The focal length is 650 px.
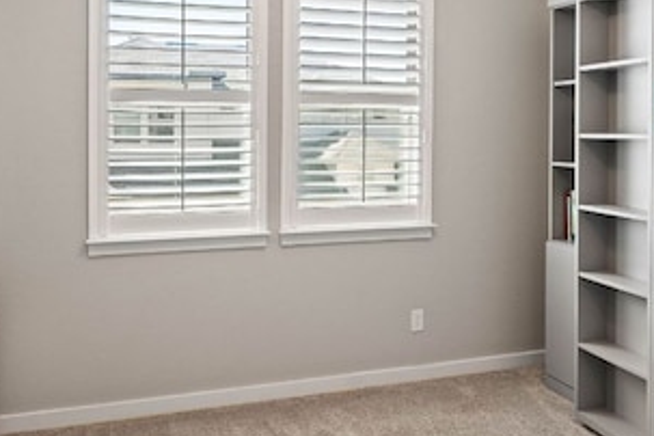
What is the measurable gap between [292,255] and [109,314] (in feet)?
3.20

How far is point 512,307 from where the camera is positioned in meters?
4.04

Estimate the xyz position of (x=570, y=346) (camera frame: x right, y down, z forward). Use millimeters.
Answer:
(1242, 643, 3601)

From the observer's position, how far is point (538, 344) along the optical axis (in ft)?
13.6

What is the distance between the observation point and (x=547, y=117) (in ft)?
13.0

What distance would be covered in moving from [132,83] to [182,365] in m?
1.43

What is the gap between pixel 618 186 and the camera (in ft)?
11.1

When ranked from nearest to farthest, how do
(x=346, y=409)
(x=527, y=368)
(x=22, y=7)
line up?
(x=22, y=7)
(x=346, y=409)
(x=527, y=368)

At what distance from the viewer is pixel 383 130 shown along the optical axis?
3.61 m

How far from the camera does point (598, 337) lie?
3.49m

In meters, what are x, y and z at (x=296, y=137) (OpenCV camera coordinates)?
(-0.17, -0.44, 3.39)

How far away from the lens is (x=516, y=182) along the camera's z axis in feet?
13.0

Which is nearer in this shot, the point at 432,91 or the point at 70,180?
the point at 70,180

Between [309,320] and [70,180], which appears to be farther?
[309,320]

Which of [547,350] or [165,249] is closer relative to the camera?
[165,249]

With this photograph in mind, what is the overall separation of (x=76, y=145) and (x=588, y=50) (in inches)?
99.9

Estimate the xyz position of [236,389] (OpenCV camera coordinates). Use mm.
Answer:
(-482, 866, 3402)

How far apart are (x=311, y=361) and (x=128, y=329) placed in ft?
3.28

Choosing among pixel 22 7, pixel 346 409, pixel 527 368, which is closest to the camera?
pixel 22 7

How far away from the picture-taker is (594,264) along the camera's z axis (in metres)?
3.44

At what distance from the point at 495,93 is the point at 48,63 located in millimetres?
2474

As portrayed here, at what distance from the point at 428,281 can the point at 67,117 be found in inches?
84.8

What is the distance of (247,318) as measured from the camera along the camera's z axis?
3.40m
